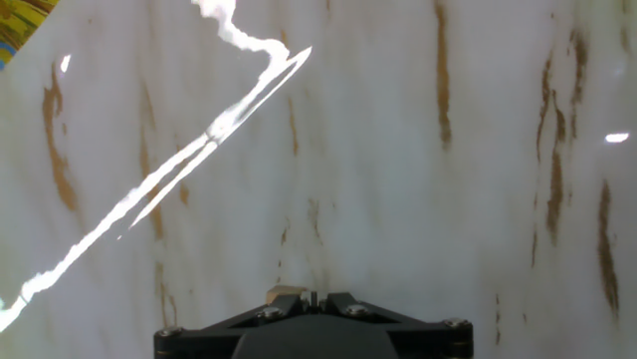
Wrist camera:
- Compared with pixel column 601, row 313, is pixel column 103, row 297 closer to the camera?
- No.
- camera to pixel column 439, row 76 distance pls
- Approximately 0.27 m.
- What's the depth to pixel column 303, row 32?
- Approximately 0.29 m.
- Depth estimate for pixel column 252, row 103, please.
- Approximately 0.30 m.
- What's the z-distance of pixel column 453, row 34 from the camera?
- Approximately 0.27 m.
